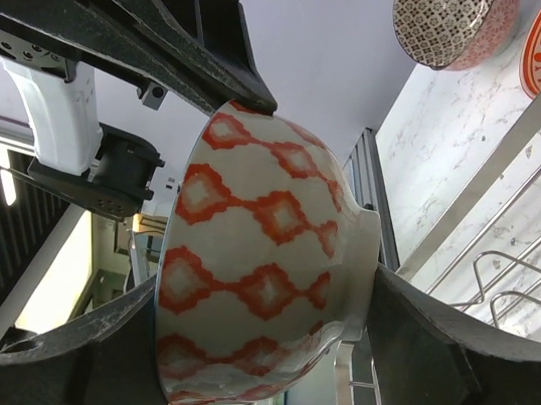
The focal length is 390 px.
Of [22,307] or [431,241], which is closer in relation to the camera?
[431,241]

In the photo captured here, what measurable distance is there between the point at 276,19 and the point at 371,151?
0.29 metres

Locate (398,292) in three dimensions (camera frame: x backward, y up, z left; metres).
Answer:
(-0.103, -0.024, -0.034)

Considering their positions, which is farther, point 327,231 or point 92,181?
point 92,181

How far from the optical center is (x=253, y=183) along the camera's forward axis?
4.33 inches

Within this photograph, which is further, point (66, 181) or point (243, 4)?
point (243, 4)

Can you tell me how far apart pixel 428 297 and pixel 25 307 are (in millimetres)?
4538

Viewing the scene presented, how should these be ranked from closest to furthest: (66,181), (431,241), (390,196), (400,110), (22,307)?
(431,241)
(66,181)
(390,196)
(400,110)
(22,307)

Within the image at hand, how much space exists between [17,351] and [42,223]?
473.9cm

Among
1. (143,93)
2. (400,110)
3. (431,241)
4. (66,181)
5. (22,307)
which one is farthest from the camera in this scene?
(22,307)

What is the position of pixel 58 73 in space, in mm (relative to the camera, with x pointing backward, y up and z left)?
(-305, 98, 162)

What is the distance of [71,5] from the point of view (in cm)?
14.4

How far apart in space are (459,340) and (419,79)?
61.9 centimetres

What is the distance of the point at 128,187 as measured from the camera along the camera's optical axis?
1.568 ft

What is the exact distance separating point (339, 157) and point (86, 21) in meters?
0.76

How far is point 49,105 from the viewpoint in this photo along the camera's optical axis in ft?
1.15

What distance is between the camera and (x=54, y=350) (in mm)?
69

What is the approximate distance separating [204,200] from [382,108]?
0.74m

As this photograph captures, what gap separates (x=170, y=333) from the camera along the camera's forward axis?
101 millimetres

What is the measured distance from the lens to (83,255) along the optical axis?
4.46 metres

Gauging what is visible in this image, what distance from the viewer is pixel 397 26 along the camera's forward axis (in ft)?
1.52

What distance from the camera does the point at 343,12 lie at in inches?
26.14

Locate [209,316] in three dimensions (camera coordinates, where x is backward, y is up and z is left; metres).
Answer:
(-0.101, -0.029, 0.016)
